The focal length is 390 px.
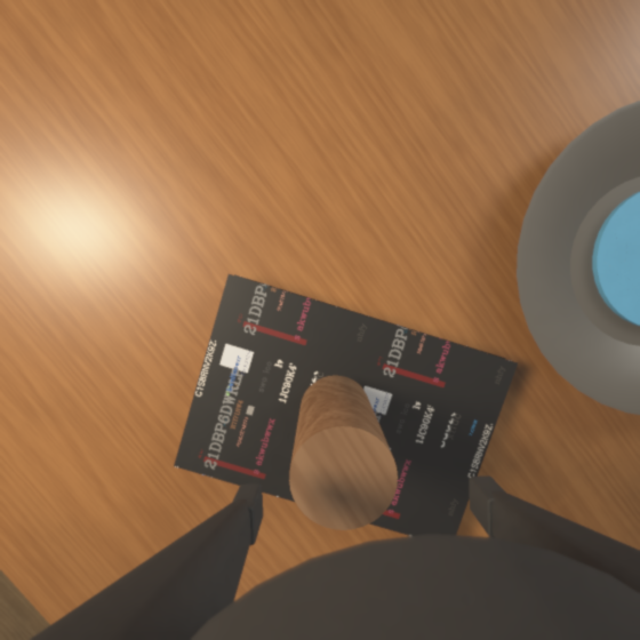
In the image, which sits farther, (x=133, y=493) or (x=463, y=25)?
(x=133, y=493)

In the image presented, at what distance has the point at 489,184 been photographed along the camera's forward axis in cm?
23.5

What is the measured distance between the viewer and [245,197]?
0.775 ft

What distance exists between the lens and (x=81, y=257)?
240mm

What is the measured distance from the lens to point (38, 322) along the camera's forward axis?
0.243 m

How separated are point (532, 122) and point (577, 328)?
12.6cm

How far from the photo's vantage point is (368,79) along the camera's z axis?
0.230 m

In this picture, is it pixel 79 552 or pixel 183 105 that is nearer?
pixel 183 105

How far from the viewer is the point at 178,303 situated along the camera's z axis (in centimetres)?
24.2

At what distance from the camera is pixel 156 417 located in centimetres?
24.9

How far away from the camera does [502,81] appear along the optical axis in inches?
9.05

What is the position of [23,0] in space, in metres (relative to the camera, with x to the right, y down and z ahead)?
(-0.172, -0.186, 0.226)

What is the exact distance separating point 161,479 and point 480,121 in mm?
298

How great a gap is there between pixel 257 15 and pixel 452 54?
116 millimetres

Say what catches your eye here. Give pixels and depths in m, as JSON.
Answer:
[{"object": "book", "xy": [392, 365], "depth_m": 0.229}, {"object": "cylinder", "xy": [341, 457], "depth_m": 0.148}]

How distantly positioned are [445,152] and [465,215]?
0.129 ft

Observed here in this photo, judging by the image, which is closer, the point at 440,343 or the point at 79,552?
the point at 440,343

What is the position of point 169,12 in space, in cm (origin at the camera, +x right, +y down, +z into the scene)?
(-8.7, -17.9, 22.7)
